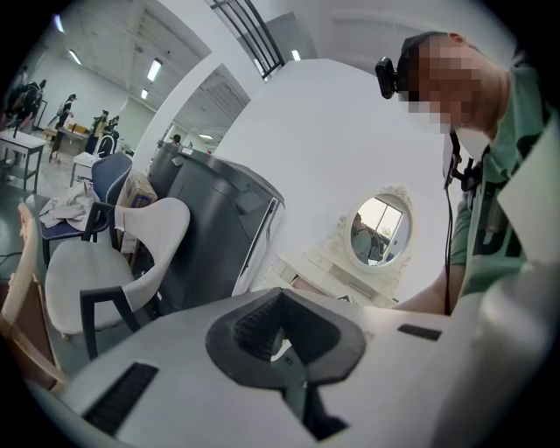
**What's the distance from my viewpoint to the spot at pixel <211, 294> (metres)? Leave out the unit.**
0.6

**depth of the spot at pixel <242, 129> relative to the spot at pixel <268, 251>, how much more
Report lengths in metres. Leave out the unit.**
0.5

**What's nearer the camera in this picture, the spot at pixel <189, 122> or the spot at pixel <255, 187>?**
spot at pixel <255, 187>

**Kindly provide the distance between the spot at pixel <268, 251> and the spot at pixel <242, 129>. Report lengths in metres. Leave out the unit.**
1.8

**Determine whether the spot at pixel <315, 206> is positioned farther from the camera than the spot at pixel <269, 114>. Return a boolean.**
False

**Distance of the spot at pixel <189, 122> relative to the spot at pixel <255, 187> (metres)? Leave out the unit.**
6.3

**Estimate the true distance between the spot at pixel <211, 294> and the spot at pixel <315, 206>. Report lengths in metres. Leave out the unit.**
1.0

